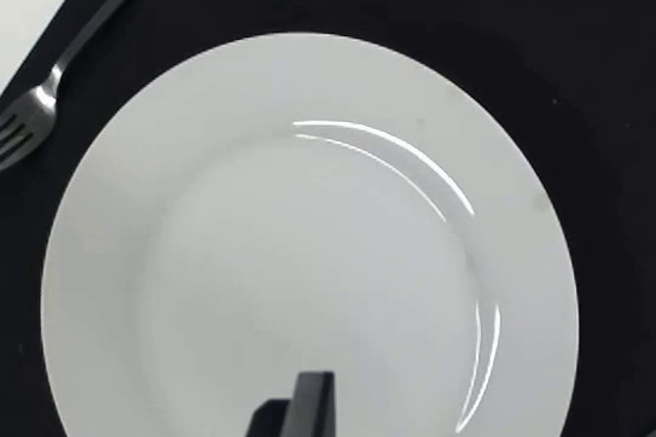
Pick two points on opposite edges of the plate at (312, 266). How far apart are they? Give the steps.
Physical span ≈ 23.7 cm
Edges: (47, 248), (576, 320)
Span in the image = sqrt((576 - 47)^2 + (320 - 248)^2) = 534 px
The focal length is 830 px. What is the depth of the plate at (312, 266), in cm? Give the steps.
Distance from the camera = focal length * physical span / span in the image = 830 * 23.7 / 534 = 36.8 cm
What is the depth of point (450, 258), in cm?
34.4
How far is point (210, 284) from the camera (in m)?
0.377
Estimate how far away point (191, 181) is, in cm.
37.3
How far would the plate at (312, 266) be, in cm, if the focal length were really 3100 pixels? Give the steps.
Distance from the camera = focal length * physical span / span in the image = 3100 * 23.7 / 534 = 137.6 cm
